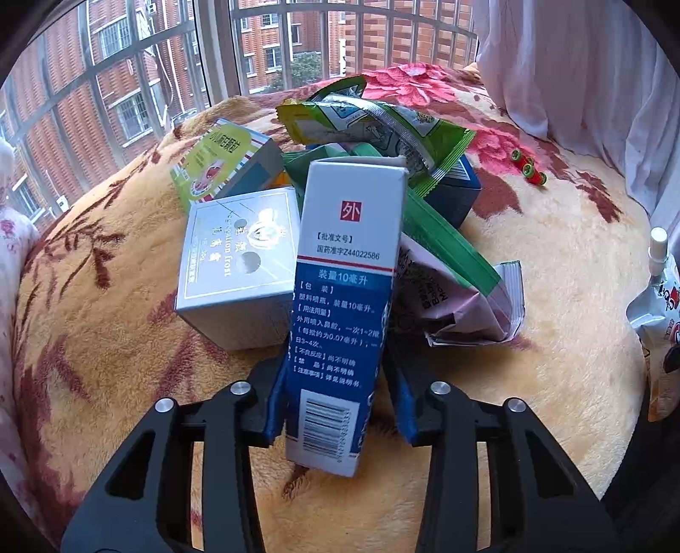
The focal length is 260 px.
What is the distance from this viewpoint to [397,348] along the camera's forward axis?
0.330ft

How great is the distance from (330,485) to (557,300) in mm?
203

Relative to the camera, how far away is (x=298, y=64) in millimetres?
483

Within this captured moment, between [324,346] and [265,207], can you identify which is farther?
[265,207]

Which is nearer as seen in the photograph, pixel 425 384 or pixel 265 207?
pixel 425 384

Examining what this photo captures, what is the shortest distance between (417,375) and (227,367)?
111mm

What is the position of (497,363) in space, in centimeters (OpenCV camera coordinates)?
(9.1, 5.1, 12.9)

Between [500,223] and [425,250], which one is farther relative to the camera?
[500,223]

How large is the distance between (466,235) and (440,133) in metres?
0.099

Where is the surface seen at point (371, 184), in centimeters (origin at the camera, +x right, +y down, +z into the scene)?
(0.8, -2.6, 7.0)

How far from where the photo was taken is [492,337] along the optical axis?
112 millimetres

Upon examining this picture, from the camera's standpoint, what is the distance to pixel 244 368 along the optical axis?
0.140m

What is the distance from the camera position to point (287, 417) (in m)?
0.084

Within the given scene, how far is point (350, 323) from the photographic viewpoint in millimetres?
75

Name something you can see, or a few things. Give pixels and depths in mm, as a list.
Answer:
- green snack wrapper [383,123]: 150 mm
- green-labelled box [221,162]: 184 mm
- pink wrapper [451,306]: 105 mm
- dark blue carton [459,192]: 185 mm
- silver box [238,264]: 104 mm
- blanket [553,277]: 176 mm

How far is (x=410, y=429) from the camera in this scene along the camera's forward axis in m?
0.065

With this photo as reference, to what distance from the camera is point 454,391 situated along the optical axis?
73 millimetres

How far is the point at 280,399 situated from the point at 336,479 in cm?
6.2
